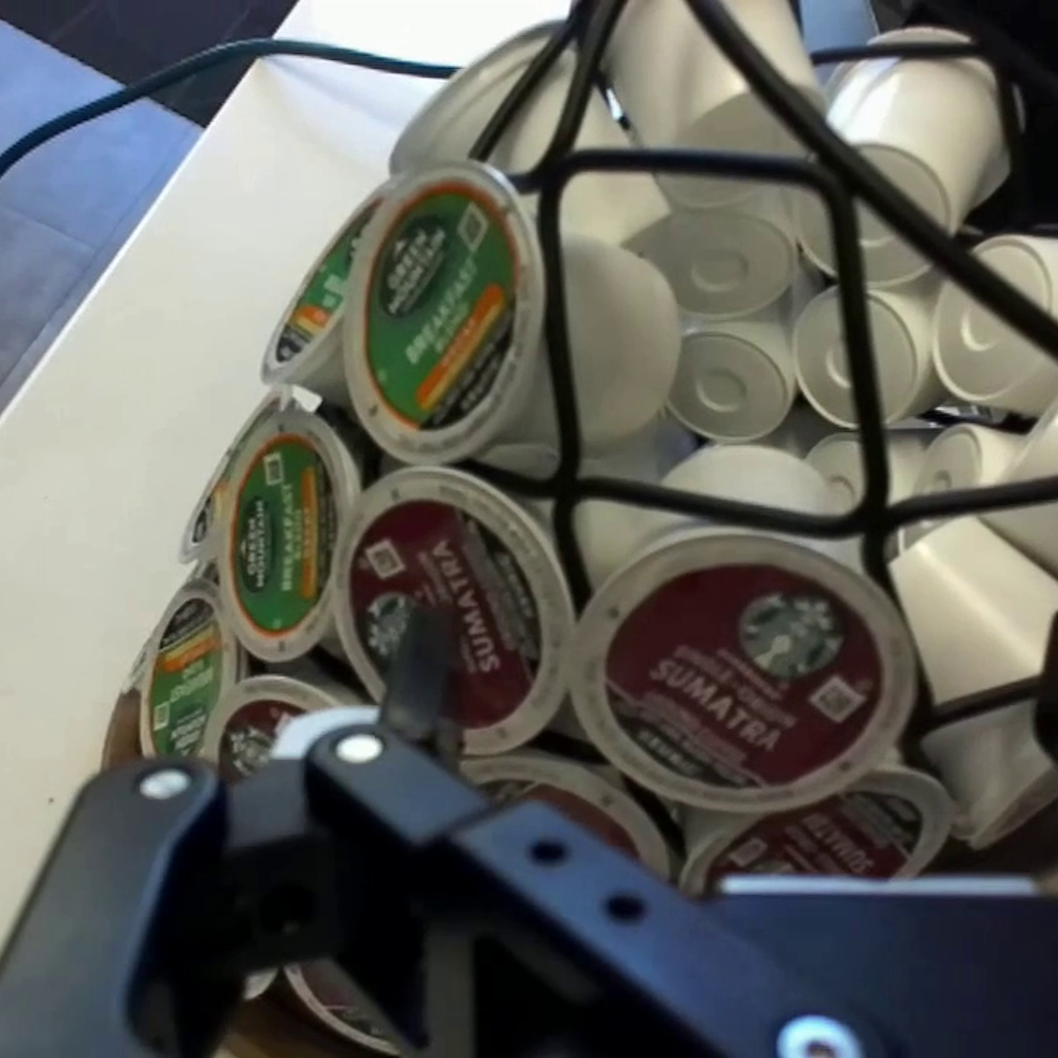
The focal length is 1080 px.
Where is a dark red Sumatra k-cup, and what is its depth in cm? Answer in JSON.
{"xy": [745, 669], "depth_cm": 15.6}
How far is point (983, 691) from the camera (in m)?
0.176
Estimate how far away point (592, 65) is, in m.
0.191
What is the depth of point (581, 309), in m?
0.175
